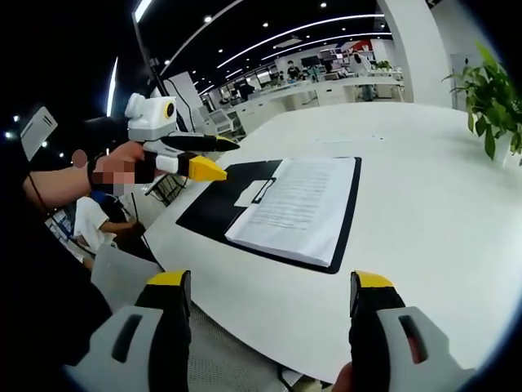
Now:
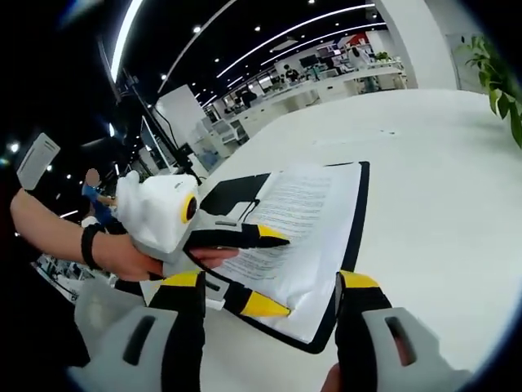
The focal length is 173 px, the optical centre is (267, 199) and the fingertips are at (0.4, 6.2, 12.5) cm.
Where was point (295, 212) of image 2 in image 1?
[302, 194]
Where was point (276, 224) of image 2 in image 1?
[286, 203]
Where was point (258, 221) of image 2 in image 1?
[273, 198]
